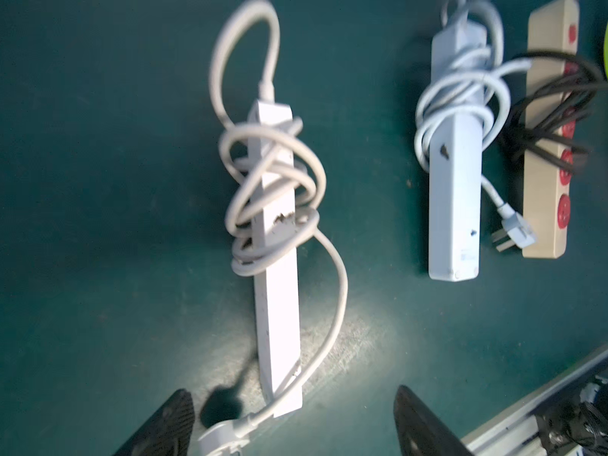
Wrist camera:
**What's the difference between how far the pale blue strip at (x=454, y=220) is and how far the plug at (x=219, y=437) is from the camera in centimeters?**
7.0

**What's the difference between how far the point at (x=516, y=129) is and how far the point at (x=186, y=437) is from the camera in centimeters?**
21.9

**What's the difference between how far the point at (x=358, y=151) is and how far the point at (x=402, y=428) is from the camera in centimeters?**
18.1

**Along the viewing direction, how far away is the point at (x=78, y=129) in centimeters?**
18.9

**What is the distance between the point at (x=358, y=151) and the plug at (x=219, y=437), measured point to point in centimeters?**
26.6

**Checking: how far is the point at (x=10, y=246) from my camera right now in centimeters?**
17.1

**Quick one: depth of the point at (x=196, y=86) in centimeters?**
21.8

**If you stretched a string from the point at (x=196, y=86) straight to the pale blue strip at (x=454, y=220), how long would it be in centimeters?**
26.2

